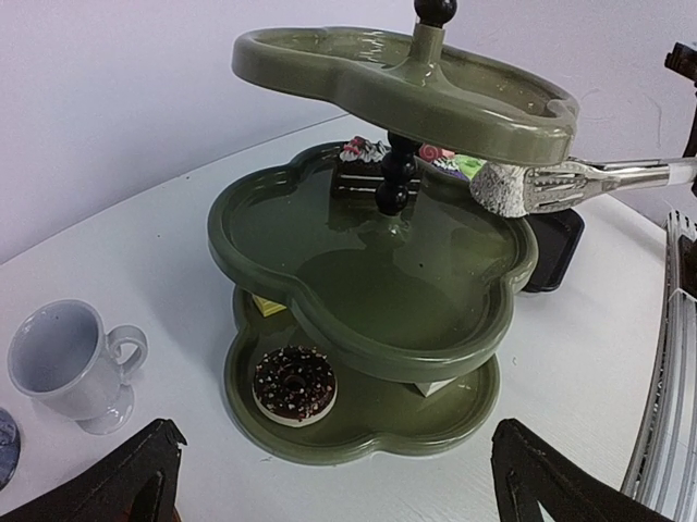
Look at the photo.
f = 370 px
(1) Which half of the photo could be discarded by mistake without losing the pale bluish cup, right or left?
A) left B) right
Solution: B
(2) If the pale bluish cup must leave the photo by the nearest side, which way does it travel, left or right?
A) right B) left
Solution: B
